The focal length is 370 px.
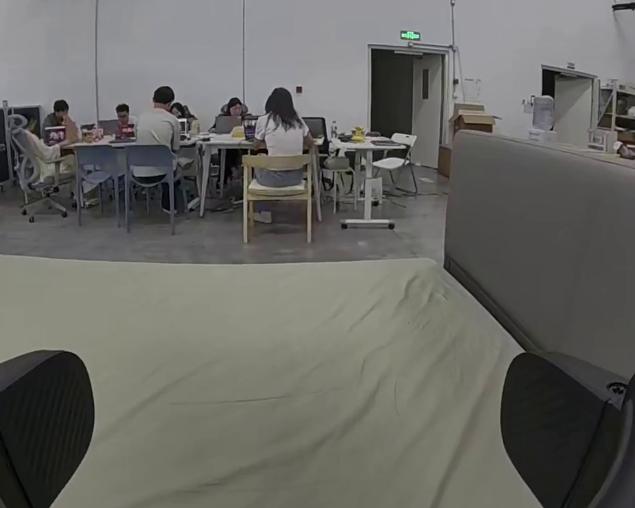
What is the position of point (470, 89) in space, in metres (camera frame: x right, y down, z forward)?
(2.793, -2.817, 5.763)

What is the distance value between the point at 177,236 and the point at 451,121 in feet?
16.553

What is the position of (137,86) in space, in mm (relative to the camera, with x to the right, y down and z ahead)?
(-2936, -2627, 5051)

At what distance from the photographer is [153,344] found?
2.912ft

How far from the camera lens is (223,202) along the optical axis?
400.7 centimetres

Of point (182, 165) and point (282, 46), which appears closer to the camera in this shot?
point (182, 165)

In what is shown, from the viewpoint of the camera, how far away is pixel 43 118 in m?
4.984

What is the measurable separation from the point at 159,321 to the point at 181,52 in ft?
17.873

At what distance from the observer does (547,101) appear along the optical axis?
3.796 meters

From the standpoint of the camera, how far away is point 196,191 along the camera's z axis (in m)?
3.887

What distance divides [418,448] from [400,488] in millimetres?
97

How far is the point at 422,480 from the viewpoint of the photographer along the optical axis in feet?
1.827

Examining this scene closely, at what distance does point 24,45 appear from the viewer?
4393mm

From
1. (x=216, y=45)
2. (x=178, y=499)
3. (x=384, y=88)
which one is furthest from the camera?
(x=384, y=88)

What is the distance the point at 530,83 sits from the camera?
588.8cm

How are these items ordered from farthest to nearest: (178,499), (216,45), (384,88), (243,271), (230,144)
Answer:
(384,88)
(216,45)
(230,144)
(243,271)
(178,499)

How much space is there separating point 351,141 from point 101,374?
2911 millimetres

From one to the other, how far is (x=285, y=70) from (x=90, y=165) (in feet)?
11.595

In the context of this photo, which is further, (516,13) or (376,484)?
(516,13)

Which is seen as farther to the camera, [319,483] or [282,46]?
[282,46]

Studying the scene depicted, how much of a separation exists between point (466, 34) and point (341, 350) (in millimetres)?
6562

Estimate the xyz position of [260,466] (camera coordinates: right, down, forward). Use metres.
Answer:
(-0.093, 0.379, 0.588)

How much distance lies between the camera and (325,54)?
5.265 meters
